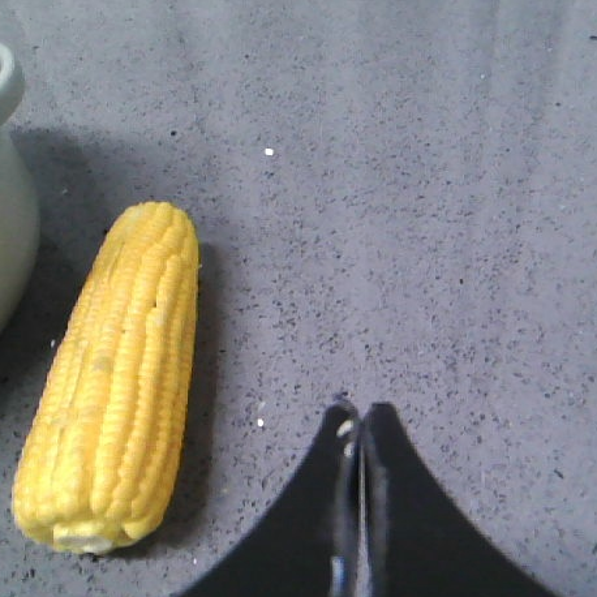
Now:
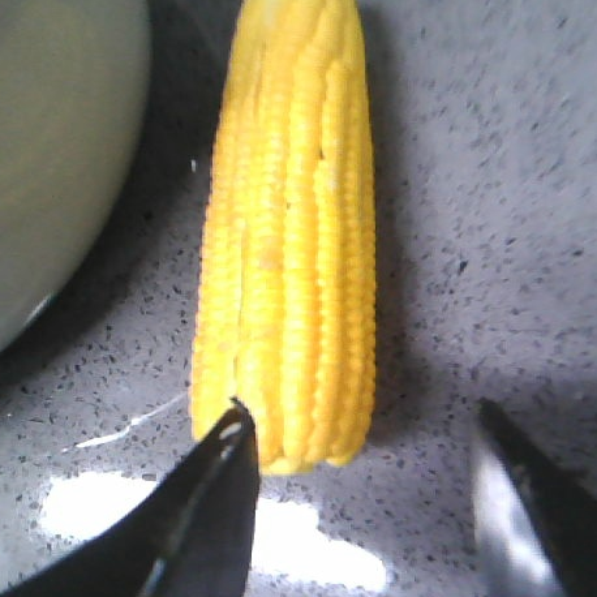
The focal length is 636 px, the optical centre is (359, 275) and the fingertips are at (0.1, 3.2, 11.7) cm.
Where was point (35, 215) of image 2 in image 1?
out of view
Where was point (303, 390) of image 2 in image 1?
[114, 452]
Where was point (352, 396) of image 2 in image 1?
[154, 467]
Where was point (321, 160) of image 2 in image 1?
[154, 308]
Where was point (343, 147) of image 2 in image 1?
[172, 303]
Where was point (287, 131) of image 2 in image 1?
[131, 288]
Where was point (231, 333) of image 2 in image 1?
[61, 414]
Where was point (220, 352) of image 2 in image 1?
[50, 429]
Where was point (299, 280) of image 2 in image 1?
[123, 378]
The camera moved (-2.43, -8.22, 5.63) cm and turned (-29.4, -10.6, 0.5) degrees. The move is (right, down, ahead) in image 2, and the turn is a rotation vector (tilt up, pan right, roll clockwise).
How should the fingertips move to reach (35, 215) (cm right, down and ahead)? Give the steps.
Same point in image 1: out of view, so can't triangulate
Depth ≈ 17.4 cm
Right of the camera = (x − centre x) × depth ÷ focal length = (35 − 359) × 17.4 ÷ 636 = -8.9 cm
Down from the camera = (y − centre y) × depth ÷ focal length = (215 − 275) × 17.4 ÷ 636 = -1.6 cm
Offset = (right, down, depth) − fingertips = (-8.9, -1.6, 17.4) − (0.1, 3.2, 11.7) = (-9.0, -4.8, 5.7) cm
Is that point where the fingertips would close? no
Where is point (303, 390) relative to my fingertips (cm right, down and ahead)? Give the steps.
Same point in image 1: (114, 452)
Lens distortion: small
Without the rotation = (114, 452) rotated by (29.4, 10.6, -0.5) degrees = (245, 118)
Parallax in y = 118 − 390 = -272 px
Pixels from centre = 118 − 275 = -157 px
Depth = (focal length × move down − pixels from centre × move ahead) ÷ parallax = (636 × (-8.22) − (-157) × 5.63) ÷ (-272) = (-5227.92 − (-883.91)) ÷ (-272) = -4344.01 ÷ (-272) = 16.0 cm
Right of the camera = (x − centre x) × depth ÷ focal length = (303 − 359) × 16.0 ÷ 636 = -1.4 cm
Down from the camera = (y − centre y) × depth ÷ focal length = (390 − 275) × 16.0 ÷ 636 = 2.9 cm
Offset = (right, down, depth) − fingertips = (-1.4, 2.9, 16.0) − (0.1, 3.2, 11.7) = (-1.5, -0.3, 4.3) cm
Is that point where the fingertips would close? no
